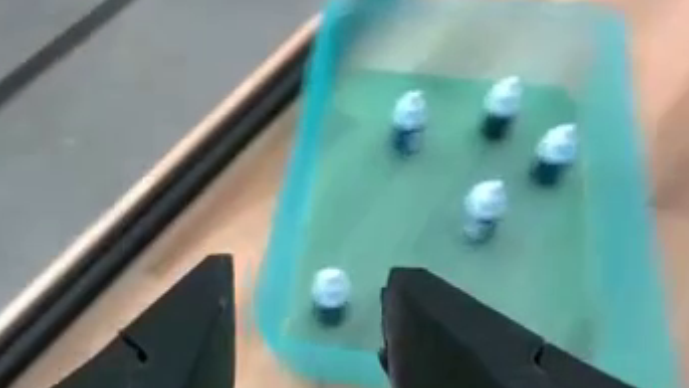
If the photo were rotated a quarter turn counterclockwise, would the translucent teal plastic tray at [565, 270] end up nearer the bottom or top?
Top
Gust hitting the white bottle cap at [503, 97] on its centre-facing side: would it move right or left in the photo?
Right
